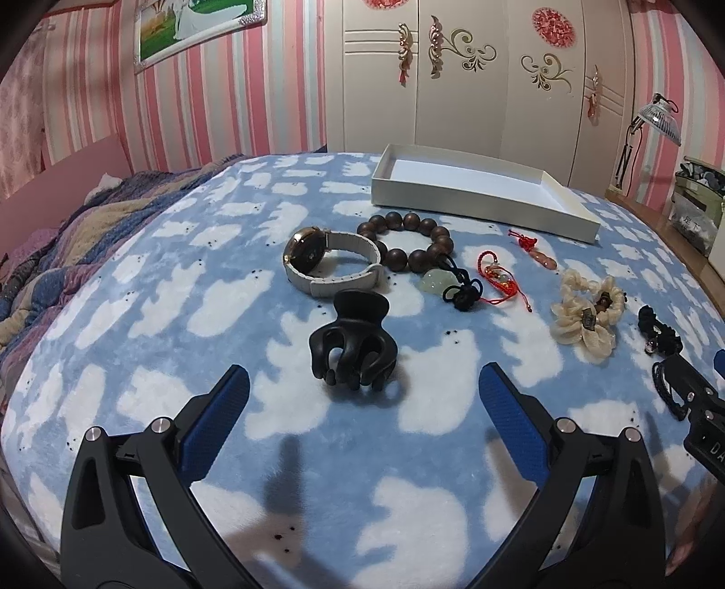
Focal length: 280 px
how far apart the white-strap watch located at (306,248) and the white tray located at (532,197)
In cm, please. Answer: 41.4 centimeters
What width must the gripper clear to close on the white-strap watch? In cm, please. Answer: 7.8 centimeters
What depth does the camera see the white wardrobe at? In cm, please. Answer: 84.1 centimeters
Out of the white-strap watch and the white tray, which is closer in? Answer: The white-strap watch
